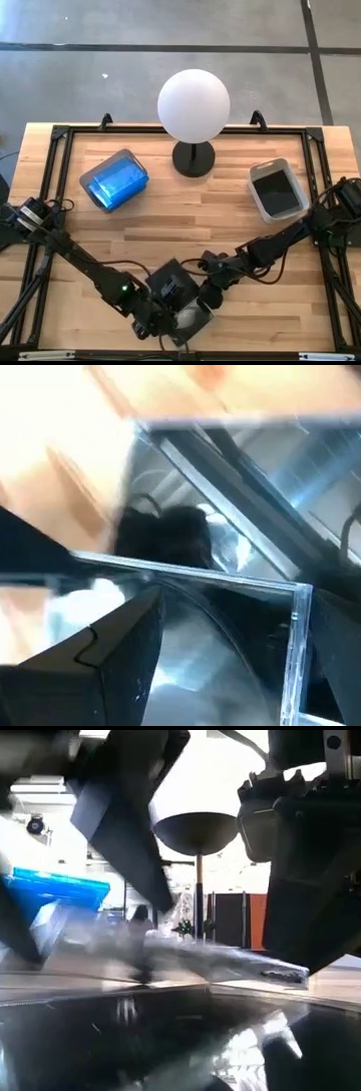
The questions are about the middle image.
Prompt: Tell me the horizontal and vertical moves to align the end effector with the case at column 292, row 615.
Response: 2.0 cm to the right and 1.0 cm down

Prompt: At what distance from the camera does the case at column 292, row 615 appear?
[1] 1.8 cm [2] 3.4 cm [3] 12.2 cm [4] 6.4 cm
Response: 3

